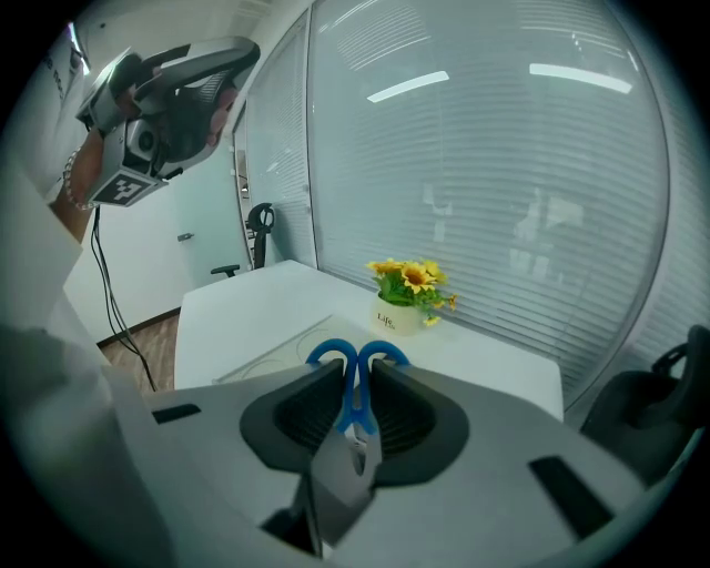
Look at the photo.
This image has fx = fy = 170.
The depth at the white flower pot seen at x=395, y=320 is 14.1 inches.
Of the surface at x=232, y=209 and the surface at x=271, y=214, the one farther from the camera is the surface at x=232, y=209.
Of the surface at x=399, y=206 and the surface at x=326, y=152, the lower depth value goes to the surface at x=399, y=206.
In the real scene, the surface at x=232, y=209 and the white flower pot seen at x=395, y=320 are separated by 95.5 inches, point to point.
In this photo, of the surface at x=212, y=257 and the surface at x=488, y=337, the one closer to the camera is the surface at x=488, y=337.
